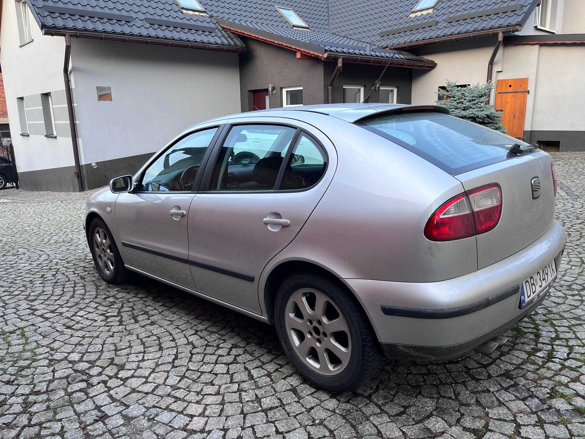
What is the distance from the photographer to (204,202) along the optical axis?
129 inches

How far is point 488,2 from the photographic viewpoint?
1351 centimetres

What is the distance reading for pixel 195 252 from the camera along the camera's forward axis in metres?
3.38

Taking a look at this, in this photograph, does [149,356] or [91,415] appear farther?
[149,356]

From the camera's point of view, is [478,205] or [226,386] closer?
[478,205]

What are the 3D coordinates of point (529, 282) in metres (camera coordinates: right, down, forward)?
(1.29, 0.34, 2.54)

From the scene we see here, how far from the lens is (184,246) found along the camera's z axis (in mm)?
3480

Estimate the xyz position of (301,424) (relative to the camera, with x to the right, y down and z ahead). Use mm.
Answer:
(46, 1082, 2469)

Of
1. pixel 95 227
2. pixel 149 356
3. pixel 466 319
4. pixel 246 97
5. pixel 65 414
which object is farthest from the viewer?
pixel 246 97

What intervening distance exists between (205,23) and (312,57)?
3909 millimetres

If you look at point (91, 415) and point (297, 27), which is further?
point (297, 27)

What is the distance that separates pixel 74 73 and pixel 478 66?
36.5ft

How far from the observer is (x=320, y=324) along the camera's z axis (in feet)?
8.67

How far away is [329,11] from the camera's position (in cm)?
1858

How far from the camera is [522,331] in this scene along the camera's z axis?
10.9ft

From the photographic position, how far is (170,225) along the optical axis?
3576 millimetres

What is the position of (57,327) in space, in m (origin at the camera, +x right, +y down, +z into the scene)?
(-1.90, 0.87, 3.78)

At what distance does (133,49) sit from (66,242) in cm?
793

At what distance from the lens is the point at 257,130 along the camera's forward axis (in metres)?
3.16

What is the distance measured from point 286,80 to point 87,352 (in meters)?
11.4

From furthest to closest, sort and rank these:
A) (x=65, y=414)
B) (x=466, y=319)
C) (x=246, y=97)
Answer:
(x=246, y=97)
(x=65, y=414)
(x=466, y=319)

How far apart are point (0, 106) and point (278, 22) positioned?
65.7ft

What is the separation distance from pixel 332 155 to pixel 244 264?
3.02 feet
